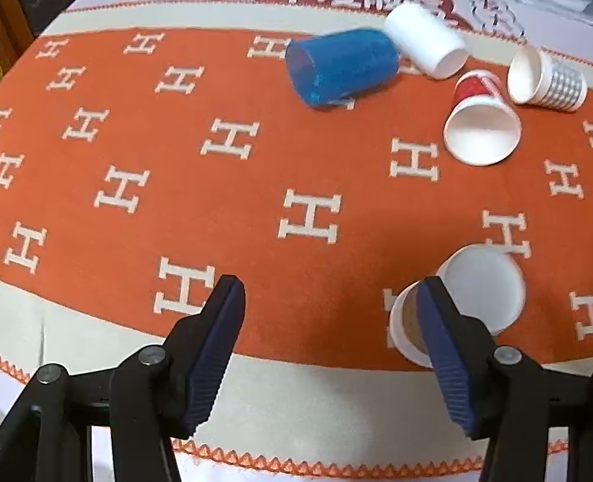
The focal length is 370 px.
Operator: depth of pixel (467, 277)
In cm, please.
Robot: From the viewpoint of this photo, pixel (467, 277) is 19.7 cm away.
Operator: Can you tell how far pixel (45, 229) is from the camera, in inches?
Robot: The depth of pixel (45, 229) is 11.8 in.
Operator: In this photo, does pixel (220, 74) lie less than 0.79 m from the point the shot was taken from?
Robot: Yep
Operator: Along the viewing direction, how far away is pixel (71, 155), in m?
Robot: The distance from the camera to pixel (71, 155) is 0.338 m.
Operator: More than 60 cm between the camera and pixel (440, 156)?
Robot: Nope
